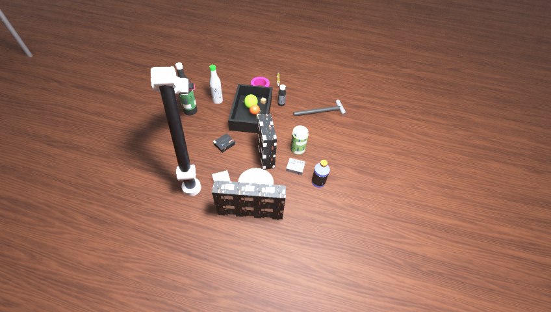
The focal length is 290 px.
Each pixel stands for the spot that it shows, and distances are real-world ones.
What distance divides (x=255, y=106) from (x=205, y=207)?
0.61 metres

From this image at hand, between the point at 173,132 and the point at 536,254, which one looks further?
the point at 536,254

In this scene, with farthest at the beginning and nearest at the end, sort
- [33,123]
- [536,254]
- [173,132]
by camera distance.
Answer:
[33,123]
[536,254]
[173,132]

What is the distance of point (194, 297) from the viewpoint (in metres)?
1.04

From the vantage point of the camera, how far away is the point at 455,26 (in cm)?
234.5

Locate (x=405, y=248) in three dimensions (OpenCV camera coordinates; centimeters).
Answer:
(53.5, 38.2, 118.5)

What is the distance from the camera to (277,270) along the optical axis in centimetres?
111.0

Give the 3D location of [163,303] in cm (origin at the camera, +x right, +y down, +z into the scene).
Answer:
(-39.8, 52.6, 102.1)

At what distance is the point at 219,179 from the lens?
1.32 meters

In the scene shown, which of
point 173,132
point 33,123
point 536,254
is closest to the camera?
point 173,132

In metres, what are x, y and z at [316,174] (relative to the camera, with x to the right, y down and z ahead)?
(0.181, 0.083, 1.282)

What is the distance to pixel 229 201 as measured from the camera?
1.14 m

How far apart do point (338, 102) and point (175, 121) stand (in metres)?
0.99

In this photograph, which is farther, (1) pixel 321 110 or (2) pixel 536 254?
(1) pixel 321 110

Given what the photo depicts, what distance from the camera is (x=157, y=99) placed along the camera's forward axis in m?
1.66

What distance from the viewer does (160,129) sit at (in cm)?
152.3

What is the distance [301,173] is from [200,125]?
610 millimetres

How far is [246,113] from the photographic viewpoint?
63.86 inches

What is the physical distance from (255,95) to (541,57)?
2.16m

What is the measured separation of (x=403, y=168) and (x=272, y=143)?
69.1cm

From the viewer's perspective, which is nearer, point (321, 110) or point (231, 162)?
point (231, 162)

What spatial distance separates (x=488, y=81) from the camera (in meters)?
1.91

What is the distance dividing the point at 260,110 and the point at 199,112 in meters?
0.35
